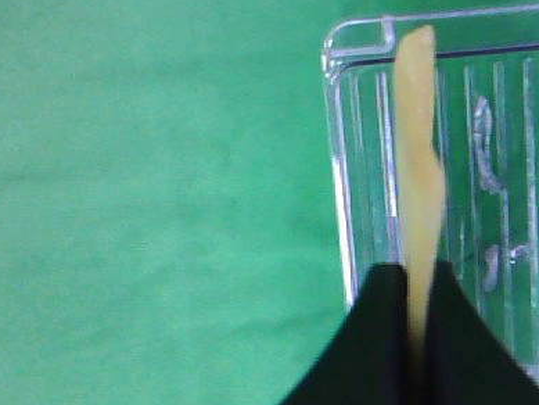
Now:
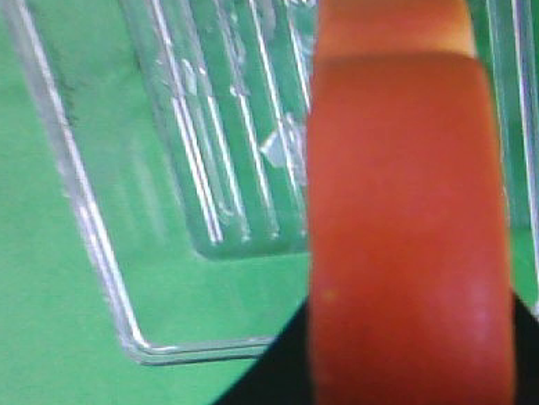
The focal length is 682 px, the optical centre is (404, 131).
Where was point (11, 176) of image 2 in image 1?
[233, 398]
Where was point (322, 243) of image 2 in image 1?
moved
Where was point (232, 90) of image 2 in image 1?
hidden
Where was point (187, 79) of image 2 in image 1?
hidden
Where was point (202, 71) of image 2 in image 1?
hidden
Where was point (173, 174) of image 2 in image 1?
hidden
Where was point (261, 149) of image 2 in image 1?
hidden
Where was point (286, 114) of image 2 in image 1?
hidden
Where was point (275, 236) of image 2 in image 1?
out of view
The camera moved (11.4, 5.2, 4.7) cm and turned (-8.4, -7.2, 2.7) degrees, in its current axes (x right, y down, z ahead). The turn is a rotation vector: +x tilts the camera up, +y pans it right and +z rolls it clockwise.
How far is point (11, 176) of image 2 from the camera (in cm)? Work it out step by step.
In image 1: (233, 398)
Lens distortion: small
With the camera's turn undone = (233, 398) rotated by (8.4, 7.2, -2.7) degrees = (337, 289)
Shift in x = 337 - 11 = 326 px
Pixels from centre = 337 - 404 = -67 px
Depth = (focal length * move right - pixels from centre * move ahead) / shift = (682 * 11.4 - (-67) * 4.7) / 326 = (7774.8 - (-314.9)) / 326 = 8089.7 / 326 = 24.8 cm
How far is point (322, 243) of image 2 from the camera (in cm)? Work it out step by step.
In image 1: it moved, so can't triangulate
Estimated depth ≈ 6.2 cm
